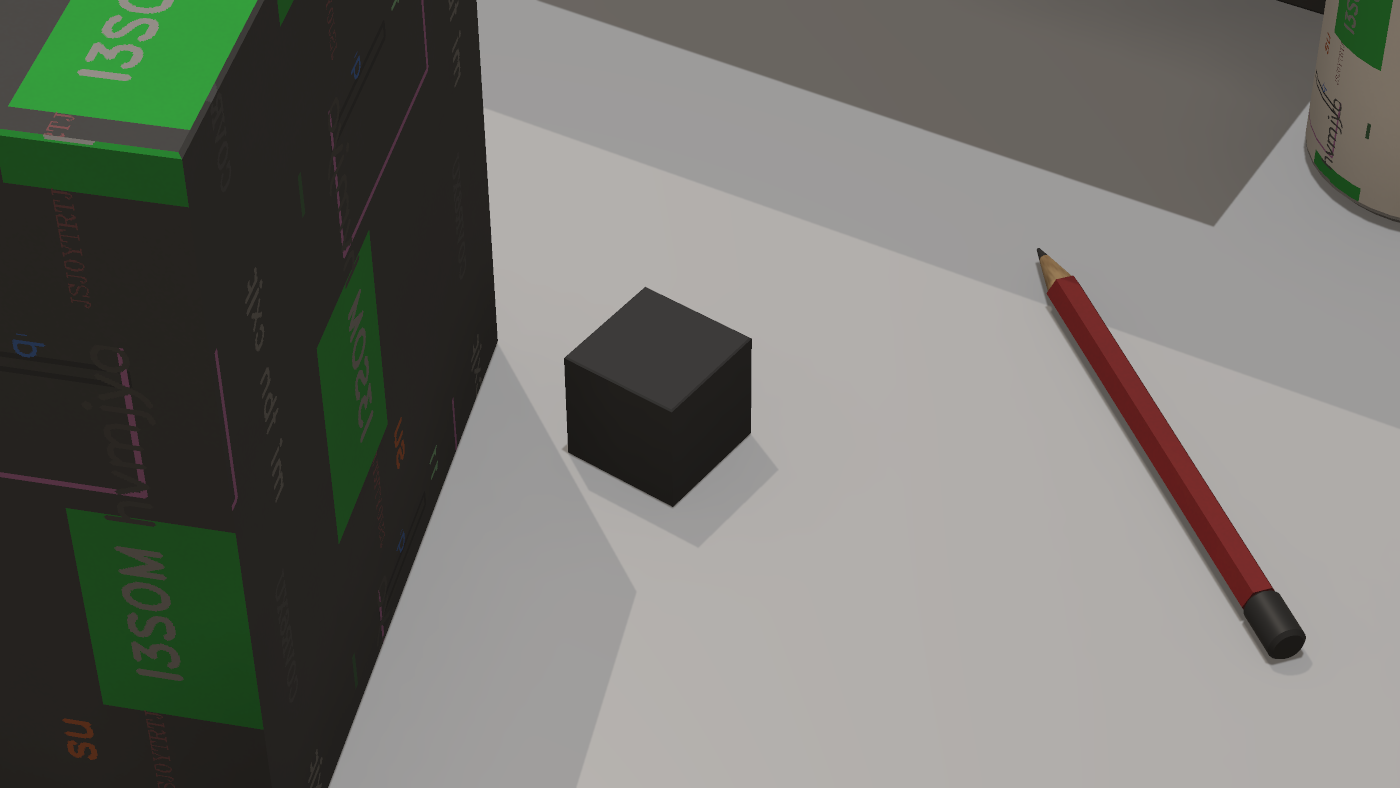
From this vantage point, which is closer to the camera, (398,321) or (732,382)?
(398,321)

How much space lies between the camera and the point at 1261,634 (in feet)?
2.409

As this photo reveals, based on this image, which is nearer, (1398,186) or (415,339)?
(415,339)

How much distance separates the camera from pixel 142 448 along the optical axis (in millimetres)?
604

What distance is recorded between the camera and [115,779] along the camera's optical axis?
673mm

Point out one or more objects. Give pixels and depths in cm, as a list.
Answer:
- block (658, 395): 75.5 cm

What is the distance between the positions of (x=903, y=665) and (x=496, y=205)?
0.190m

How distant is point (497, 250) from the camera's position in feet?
2.761

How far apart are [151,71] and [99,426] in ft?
0.235

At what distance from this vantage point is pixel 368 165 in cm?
67.2

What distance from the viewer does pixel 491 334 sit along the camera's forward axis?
0.807m

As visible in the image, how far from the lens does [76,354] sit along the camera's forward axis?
0.591 m

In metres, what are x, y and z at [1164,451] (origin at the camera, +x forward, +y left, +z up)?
(0.773, -0.110, -0.014)

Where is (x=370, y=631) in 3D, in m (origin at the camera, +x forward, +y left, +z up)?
(0.727, 0.073, -0.053)

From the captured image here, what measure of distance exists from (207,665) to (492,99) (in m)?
0.282

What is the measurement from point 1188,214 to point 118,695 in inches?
12.99

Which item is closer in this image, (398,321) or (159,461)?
(159,461)

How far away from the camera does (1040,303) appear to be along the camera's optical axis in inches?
32.50
